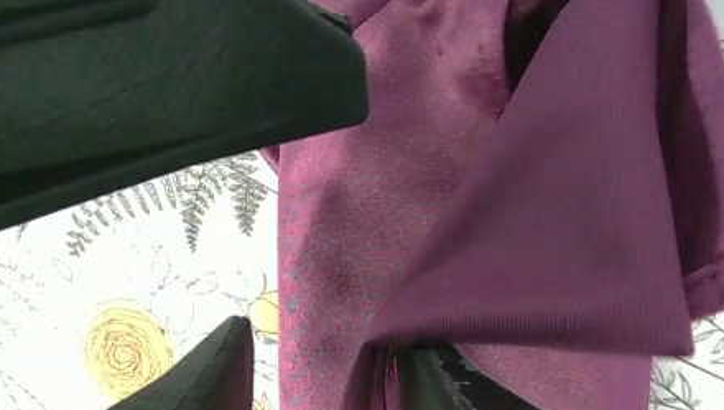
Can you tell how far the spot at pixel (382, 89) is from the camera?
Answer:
16.8 cm.
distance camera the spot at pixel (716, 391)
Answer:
16.9 cm.
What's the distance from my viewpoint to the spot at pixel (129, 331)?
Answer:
22.0 cm.
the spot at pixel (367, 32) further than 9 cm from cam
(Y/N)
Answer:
Y.
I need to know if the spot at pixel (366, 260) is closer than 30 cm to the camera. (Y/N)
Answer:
Y.
